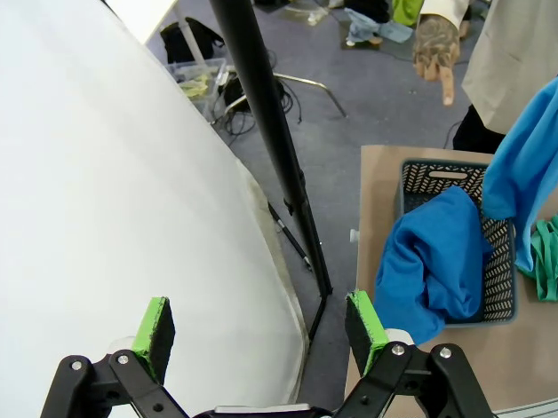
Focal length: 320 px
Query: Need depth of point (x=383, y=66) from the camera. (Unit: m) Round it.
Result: Approx. 1.95 m.
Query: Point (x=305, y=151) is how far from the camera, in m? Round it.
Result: Approx. 1.80 m.
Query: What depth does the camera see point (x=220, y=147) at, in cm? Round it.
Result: Approx. 148 cm.
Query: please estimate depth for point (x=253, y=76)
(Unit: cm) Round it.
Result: Approx. 23 cm.
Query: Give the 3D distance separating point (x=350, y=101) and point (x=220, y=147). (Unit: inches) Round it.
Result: Approx. 35 in.
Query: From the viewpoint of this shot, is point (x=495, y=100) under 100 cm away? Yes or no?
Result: Yes.
